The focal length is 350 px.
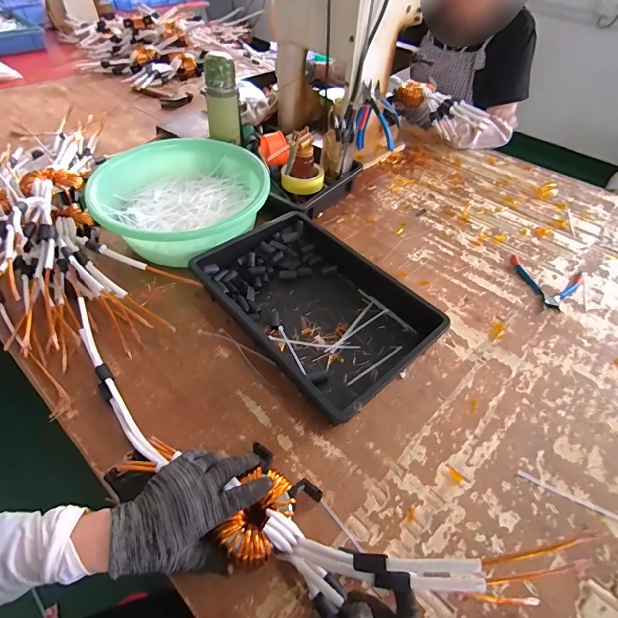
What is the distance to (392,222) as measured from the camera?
0.802 metres

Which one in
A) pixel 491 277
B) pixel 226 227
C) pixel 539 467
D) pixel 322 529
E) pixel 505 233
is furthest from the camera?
pixel 505 233

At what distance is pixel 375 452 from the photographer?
0.468m

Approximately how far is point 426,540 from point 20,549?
1.339 feet

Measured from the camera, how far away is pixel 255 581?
1.232 feet

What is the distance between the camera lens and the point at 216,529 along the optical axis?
363mm

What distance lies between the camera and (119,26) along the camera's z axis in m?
1.271

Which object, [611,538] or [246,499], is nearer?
[246,499]

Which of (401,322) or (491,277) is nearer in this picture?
(401,322)

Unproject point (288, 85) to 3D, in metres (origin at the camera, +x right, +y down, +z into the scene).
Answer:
(-0.052, -0.585, 0.927)

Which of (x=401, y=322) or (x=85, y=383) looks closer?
(x=85, y=383)

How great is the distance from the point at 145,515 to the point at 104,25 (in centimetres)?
161.9

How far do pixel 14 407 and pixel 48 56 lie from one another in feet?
4.320

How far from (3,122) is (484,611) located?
1387 millimetres

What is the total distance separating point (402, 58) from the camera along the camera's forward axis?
33.89 inches

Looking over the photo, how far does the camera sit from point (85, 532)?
34.3 centimetres

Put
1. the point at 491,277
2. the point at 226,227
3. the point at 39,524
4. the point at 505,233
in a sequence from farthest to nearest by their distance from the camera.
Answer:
the point at 505,233
the point at 491,277
the point at 226,227
the point at 39,524

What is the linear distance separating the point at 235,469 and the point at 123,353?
27.7cm

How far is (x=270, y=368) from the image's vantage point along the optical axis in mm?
544

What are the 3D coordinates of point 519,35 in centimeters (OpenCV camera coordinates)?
(55.7, -72.4, 94.0)

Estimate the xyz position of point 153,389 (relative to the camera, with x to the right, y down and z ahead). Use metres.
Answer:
(-0.223, 0.115, 0.507)

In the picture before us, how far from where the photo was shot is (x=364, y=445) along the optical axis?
0.473 m

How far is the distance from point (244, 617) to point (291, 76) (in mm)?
1063
